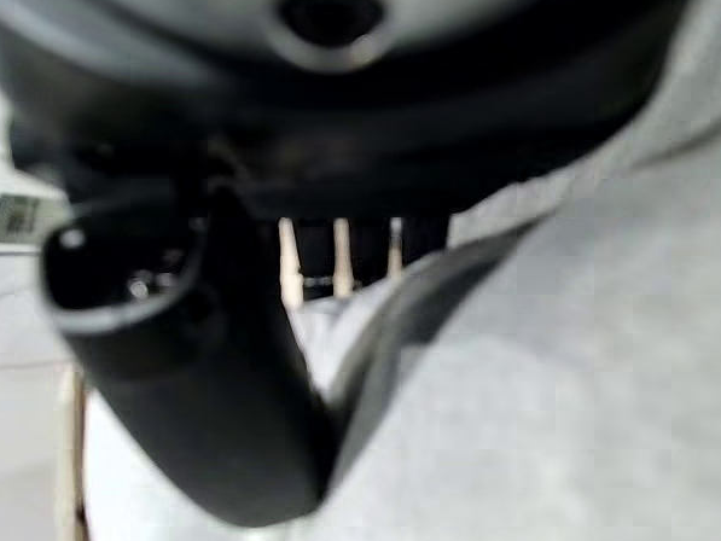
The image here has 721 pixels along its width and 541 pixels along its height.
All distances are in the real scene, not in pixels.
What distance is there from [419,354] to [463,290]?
0.050 ft

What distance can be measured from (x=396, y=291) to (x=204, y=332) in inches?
1.79

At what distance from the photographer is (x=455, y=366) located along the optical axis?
2.56 inches

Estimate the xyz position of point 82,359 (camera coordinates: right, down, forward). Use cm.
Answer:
(-4.6, 1.5, 6.0)

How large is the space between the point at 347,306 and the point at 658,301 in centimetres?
8.0

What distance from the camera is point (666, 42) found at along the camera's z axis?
52 mm

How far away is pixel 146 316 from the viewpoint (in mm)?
55

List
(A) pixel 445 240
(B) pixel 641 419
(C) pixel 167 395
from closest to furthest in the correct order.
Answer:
(B) pixel 641 419 → (C) pixel 167 395 → (A) pixel 445 240

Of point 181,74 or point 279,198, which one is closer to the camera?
point 181,74

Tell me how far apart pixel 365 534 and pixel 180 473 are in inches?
1.66

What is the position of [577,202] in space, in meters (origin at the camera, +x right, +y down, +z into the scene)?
(0.038, -0.012, 0.064)

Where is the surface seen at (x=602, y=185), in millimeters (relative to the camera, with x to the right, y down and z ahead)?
(41, -14, 63)

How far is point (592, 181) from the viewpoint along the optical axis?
7.4 cm

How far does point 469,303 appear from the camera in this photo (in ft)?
0.225

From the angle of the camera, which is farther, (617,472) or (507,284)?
(507,284)

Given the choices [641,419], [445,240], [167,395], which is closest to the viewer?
[641,419]

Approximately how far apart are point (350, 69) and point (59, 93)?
0.121 ft

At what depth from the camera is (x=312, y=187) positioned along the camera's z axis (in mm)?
66

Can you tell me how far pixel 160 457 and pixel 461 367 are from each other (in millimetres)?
65

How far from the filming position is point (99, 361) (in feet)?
0.195

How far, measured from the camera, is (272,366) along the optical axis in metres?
0.071

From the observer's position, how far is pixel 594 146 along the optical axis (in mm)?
62
